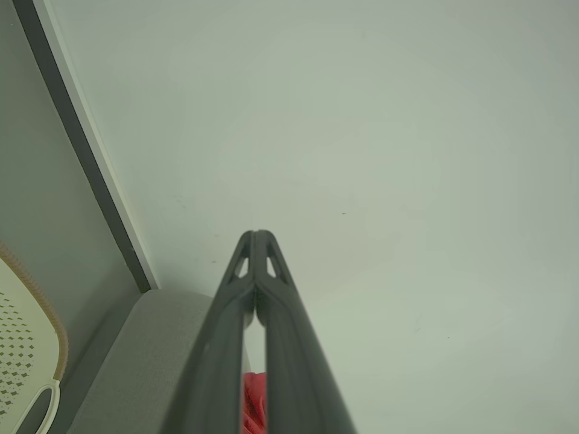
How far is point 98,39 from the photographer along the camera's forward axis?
48.5cm

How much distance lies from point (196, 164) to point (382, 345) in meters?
0.783

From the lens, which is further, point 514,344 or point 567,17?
point 514,344

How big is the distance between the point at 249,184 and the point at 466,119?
0.449 metres

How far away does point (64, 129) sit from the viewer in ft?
1.929

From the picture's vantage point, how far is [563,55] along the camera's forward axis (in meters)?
0.550

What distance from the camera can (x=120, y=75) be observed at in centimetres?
51.8

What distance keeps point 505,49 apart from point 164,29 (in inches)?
23.44

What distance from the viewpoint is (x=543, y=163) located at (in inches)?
24.76

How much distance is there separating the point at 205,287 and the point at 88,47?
0.618 metres

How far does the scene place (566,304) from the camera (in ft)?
2.572

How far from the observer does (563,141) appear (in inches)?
24.00

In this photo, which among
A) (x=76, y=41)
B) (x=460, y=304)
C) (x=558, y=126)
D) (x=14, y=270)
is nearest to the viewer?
(x=14, y=270)

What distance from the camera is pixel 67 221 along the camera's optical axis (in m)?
0.586

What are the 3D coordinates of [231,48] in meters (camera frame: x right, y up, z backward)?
(-0.102, 0.301, -0.517)

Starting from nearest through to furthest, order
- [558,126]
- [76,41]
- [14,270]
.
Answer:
[14,270] < [76,41] < [558,126]

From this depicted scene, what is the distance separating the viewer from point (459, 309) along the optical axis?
2.699 ft

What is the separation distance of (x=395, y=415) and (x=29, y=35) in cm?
150.0

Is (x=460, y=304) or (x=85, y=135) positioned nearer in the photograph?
(x=85, y=135)

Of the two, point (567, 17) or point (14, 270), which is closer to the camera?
point (14, 270)

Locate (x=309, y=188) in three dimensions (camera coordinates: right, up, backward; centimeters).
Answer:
(4.4, 6.3, -67.1)

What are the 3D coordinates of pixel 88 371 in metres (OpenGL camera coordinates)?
(-0.421, -0.325, -0.542)

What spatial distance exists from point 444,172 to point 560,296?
0.479 m
